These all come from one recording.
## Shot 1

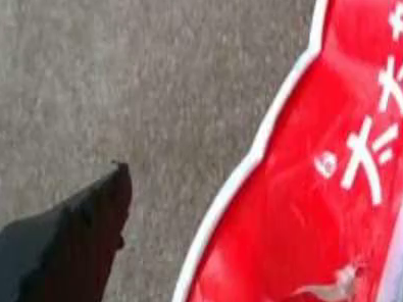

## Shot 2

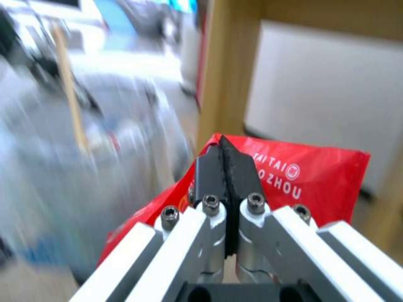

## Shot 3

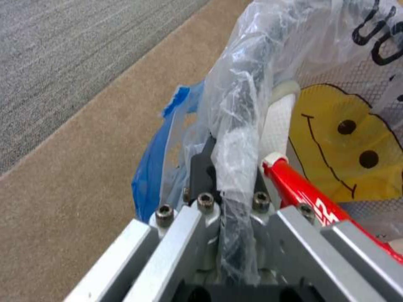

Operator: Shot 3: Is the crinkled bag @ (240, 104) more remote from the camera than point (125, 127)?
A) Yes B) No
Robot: B
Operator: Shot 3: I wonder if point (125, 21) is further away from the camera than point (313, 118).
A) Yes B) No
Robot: A
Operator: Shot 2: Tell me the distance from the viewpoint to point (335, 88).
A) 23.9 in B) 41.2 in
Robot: B
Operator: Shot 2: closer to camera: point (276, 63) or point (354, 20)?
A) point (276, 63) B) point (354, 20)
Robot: B
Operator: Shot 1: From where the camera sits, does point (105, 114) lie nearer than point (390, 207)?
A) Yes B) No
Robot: B
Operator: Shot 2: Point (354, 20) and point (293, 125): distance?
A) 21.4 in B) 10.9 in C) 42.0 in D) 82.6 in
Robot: A
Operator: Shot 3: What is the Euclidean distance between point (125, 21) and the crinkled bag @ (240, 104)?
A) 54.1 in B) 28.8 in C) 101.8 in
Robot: B
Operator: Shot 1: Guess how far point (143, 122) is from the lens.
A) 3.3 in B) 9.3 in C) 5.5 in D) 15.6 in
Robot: B
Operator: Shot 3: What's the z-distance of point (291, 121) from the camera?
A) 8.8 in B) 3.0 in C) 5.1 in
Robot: A
